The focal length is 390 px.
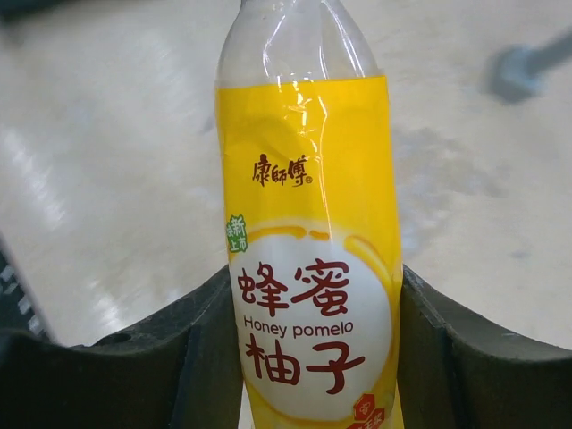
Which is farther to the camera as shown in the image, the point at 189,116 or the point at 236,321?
the point at 189,116

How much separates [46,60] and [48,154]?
5.7 centimetres

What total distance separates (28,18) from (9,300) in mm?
169

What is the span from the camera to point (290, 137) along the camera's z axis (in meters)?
0.10

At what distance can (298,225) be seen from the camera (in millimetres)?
96

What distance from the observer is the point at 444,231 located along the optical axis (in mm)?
297

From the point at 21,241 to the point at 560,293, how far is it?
16.06 inches

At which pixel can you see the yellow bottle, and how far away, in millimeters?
(310, 222), 95 millimeters

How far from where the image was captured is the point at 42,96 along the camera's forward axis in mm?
250

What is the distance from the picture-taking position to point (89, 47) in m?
0.26

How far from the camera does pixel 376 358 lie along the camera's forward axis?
101mm

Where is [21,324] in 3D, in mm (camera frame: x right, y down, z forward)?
(-154, 65, 241)

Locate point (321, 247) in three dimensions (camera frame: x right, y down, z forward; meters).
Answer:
(0.009, 0.008, 0.095)

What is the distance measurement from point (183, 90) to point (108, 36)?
55 millimetres

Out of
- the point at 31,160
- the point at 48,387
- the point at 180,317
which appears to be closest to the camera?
the point at 48,387

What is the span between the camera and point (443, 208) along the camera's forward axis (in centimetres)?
29.7

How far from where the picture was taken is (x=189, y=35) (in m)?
0.27
